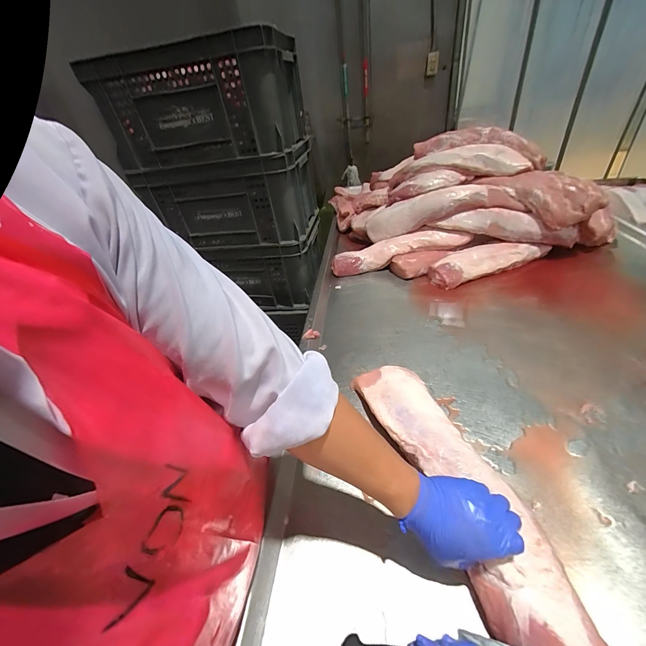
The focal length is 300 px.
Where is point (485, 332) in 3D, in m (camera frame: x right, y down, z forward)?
(0.425, 0.024, 0.775)

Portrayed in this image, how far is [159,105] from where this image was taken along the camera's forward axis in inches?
28.96

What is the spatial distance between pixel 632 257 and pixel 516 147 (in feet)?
1.773

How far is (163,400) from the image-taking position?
22.8 centimetres

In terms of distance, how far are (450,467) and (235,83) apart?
0.895 meters

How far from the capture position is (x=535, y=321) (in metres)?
0.791

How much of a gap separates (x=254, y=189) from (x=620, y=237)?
4.117ft

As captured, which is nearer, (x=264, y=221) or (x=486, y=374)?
(x=486, y=374)

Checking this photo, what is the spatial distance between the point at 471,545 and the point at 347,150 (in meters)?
2.422

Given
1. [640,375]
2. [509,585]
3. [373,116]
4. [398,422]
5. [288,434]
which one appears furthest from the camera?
[373,116]

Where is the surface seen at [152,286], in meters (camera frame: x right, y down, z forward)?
(-0.138, -0.030, 0.240)

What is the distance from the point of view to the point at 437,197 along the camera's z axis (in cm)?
99.4

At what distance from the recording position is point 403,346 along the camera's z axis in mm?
756

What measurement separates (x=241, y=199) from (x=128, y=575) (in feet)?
2.836

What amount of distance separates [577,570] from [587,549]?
0.114 feet

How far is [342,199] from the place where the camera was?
145.1 cm

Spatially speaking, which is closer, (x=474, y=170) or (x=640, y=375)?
(x=640, y=375)

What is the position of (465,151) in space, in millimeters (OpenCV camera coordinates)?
(487, -589, 1012)

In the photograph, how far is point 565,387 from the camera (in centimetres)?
61.0

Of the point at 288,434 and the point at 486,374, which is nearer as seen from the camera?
the point at 288,434

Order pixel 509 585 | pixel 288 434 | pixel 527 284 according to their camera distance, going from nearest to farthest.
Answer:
pixel 288 434, pixel 509 585, pixel 527 284

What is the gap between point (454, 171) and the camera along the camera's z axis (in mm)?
1043

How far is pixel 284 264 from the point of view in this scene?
0.975 m
